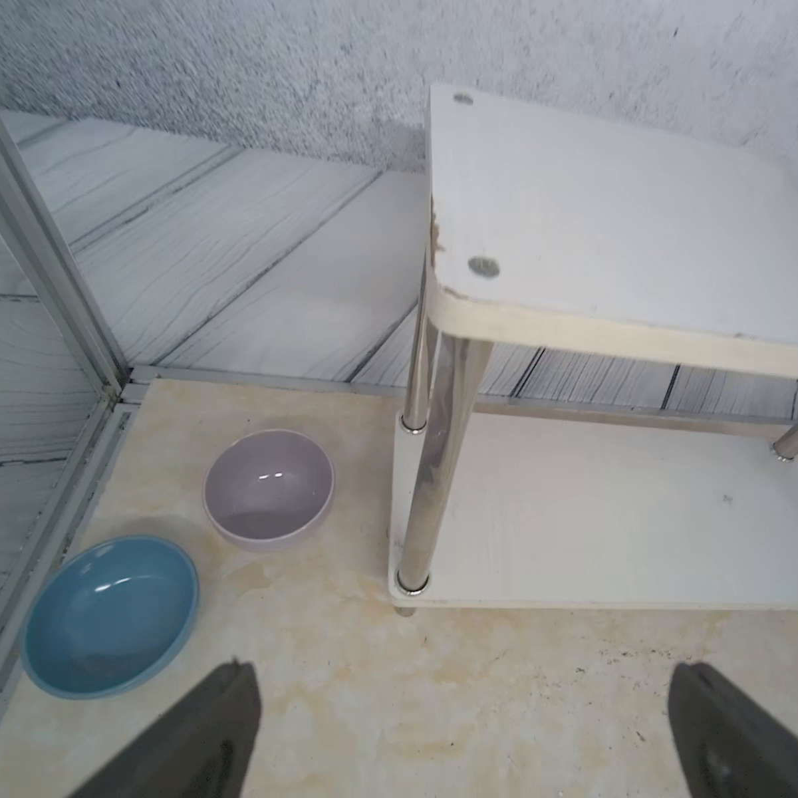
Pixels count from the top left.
**If the image were mistakenly rotated a full 360 degrees, which side of centre would the blue bowl at (113, 610) land on, right or left?**
left

**If the robot grabbed at the view's centre and missed the smaller lilac bowl at (268, 480), on which side of the smaller lilac bowl at (268, 480) did that attempt land, left or right?**
right

